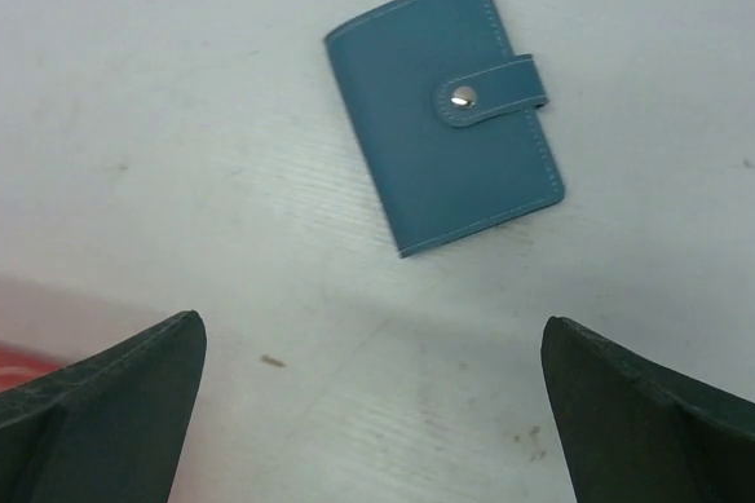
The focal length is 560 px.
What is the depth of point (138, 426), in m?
0.108
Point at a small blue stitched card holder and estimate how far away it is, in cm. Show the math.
Location: (441, 95)
Edges: (360, 142), (538, 76)
Apparent span = √((538 - 360)² + (142 - 76)²) = 190 px
True span ≈ 7.8 cm
Depth = focal length · true span / apparent span = 560 · 7.8 / 190 = 23.0 cm
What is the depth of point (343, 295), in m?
0.264
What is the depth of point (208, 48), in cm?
27.1
